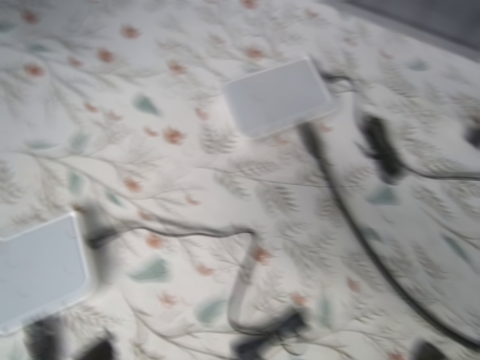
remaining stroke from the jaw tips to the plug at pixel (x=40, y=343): 94mm
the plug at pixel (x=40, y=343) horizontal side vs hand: left
